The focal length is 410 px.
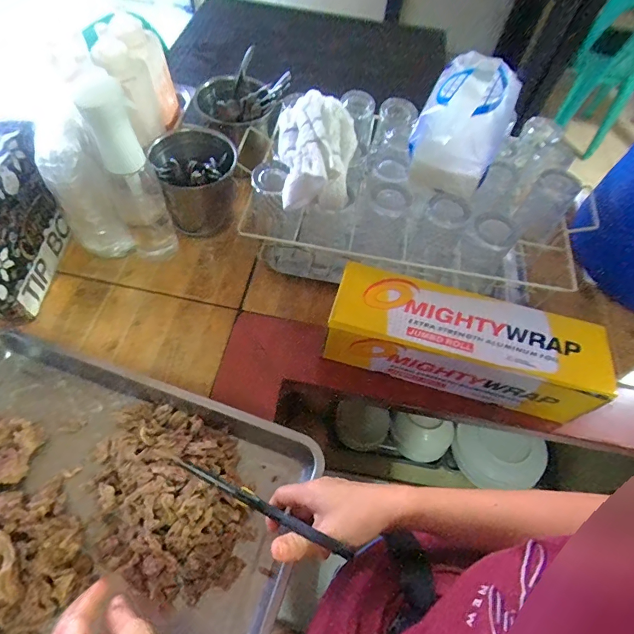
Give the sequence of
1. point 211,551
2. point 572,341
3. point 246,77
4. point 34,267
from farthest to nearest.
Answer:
point 246,77
point 34,267
point 572,341
point 211,551

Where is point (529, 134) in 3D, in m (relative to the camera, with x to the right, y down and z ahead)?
(0.369, -0.316, 0.721)

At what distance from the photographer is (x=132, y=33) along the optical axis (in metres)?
0.65

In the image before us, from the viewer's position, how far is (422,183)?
23.55 inches

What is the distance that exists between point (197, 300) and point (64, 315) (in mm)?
193

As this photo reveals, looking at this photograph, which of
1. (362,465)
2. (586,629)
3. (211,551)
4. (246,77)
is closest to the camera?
(586,629)

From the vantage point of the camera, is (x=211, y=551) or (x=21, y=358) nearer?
(x=211, y=551)

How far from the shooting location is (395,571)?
37.5cm

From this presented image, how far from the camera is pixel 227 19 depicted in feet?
3.92

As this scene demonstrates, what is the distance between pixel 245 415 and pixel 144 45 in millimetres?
617

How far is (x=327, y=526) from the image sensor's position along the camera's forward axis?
1.219 feet

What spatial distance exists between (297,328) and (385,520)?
1.128 ft

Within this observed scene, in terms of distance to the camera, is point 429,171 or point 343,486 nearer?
point 343,486

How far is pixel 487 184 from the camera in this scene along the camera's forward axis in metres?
0.61

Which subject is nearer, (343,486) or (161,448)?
(343,486)

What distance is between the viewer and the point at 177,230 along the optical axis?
0.69 metres

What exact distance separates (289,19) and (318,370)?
3.404 feet

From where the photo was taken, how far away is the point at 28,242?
1.921 feet

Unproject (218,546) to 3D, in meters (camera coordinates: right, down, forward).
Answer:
(-0.114, 0.264, 0.478)

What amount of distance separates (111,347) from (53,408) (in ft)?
0.35

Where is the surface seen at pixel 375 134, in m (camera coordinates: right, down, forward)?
(0.105, -0.324, 0.737)

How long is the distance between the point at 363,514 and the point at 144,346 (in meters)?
0.40

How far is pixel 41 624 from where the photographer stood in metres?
0.44
